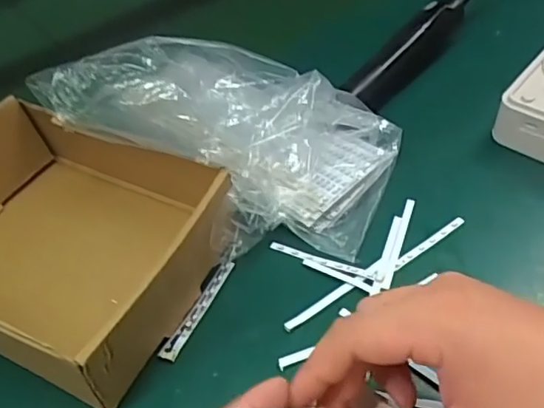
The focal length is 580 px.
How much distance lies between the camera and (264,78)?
0.500 metres

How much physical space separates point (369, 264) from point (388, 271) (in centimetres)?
1.5

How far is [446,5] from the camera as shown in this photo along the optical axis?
0.580 m

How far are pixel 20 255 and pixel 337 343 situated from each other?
292mm

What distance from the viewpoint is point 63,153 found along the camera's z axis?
0.521 metres

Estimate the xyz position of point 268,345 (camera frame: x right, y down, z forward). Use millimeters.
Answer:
(-2, 96, 393)

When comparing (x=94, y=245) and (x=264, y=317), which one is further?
(x=94, y=245)

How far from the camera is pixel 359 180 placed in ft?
1.557

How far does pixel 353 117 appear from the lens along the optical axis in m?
0.486

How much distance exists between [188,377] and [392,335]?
17.2cm

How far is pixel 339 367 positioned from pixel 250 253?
0.184m

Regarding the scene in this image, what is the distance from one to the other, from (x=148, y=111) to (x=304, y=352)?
207 mm

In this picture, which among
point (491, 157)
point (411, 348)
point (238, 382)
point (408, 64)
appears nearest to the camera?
point (411, 348)

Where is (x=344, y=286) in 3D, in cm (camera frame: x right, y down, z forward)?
(5.2, 5.9, 41.7)

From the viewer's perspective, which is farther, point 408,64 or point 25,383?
point 408,64

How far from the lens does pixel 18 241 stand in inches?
18.27

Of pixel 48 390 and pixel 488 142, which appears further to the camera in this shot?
pixel 488 142

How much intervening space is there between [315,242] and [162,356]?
138 millimetres

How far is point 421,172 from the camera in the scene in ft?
1.607

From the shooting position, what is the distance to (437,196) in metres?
0.475

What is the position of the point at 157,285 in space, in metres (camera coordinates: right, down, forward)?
(-0.071, 0.051, 0.363)

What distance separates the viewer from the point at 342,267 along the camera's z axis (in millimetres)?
426

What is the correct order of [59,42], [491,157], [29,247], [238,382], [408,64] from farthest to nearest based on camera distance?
1. [59,42]
2. [408,64]
3. [491,157]
4. [29,247]
5. [238,382]
